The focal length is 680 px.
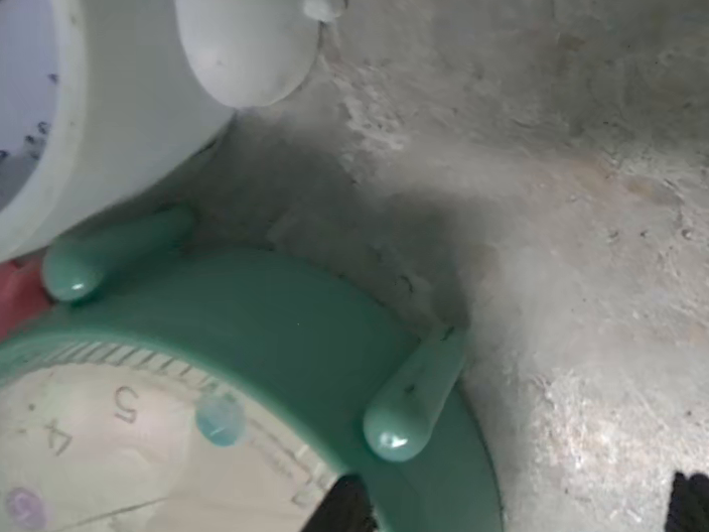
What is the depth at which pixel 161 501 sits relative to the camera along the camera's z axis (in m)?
0.17

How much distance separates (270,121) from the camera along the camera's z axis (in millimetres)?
159

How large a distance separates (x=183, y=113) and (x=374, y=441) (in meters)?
0.07

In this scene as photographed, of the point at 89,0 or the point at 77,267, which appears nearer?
the point at 89,0

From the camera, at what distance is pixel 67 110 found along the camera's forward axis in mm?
128

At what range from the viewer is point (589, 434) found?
0.15m

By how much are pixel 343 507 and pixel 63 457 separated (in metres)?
0.10

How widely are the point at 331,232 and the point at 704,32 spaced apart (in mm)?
91

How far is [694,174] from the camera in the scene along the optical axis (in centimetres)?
12.5

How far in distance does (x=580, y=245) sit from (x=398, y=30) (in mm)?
58

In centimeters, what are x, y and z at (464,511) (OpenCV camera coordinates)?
(2.4, 4.6, 15.1)

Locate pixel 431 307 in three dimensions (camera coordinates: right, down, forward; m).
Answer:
(0.019, 0.008, 0.159)

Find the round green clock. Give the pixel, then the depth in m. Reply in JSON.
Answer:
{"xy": [192, 525], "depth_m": 0.170}

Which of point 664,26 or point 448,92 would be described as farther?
point 448,92

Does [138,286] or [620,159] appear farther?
[138,286]

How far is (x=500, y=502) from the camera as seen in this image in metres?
0.17

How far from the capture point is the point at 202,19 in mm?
134

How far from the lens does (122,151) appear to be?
0.452 feet
